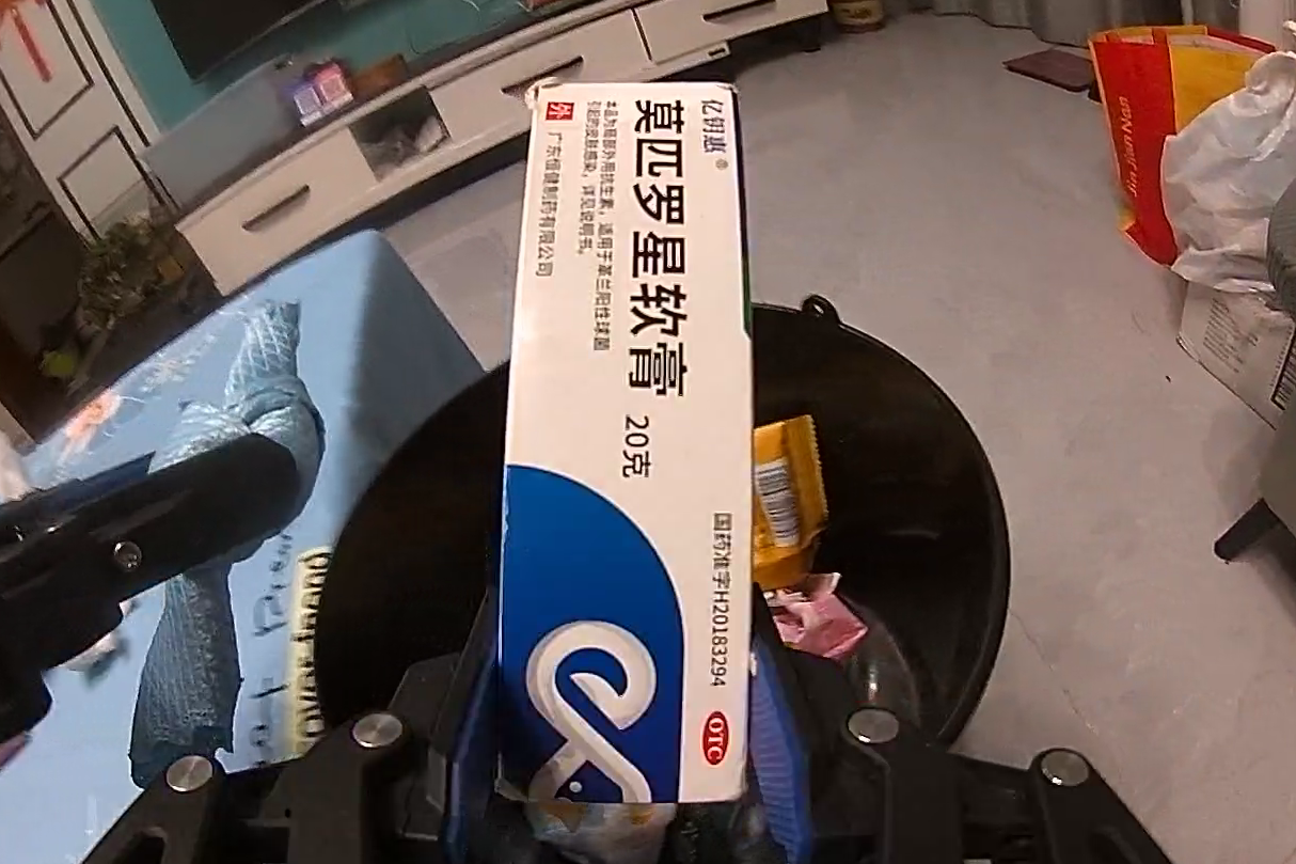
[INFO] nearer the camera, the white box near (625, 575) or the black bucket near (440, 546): the white box
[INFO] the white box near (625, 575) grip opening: 40 millimeters
